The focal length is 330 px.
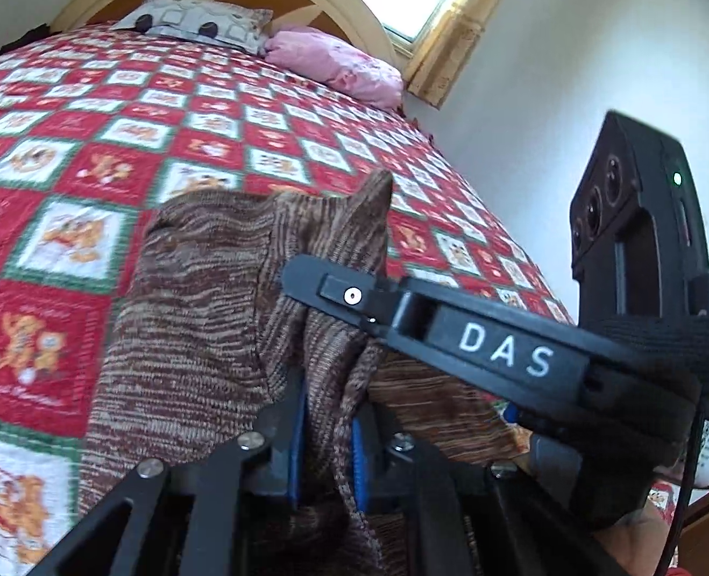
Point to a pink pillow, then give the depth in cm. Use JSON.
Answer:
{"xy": [337, 68], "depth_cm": 100.8}

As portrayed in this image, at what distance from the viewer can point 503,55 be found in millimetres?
1435

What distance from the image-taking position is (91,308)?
15.1 cm

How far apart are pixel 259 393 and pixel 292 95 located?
0.79 meters

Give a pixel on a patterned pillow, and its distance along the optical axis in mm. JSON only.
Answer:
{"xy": [197, 25], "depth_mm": 797}

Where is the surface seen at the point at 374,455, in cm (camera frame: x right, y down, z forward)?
(0.5, 4.0, 7.2)

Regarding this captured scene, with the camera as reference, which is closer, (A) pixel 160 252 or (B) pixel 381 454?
(B) pixel 381 454

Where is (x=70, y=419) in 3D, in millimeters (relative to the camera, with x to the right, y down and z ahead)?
(-139, 65, 107)

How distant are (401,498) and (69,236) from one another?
25.4cm

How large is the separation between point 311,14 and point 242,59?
586 mm

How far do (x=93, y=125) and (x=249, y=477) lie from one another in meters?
0.41

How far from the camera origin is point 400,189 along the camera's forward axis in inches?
21.94

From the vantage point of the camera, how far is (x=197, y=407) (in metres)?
0.10

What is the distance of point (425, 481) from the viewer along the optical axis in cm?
6.1

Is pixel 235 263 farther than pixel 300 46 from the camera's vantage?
No

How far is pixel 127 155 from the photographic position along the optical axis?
0.25m

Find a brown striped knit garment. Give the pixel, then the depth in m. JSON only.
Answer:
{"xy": [197, 337], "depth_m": 0.110}

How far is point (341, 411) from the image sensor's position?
91mm

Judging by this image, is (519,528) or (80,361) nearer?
(519,528)

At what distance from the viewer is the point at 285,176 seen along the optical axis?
0.38 meters

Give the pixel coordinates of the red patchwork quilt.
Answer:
[30,208]
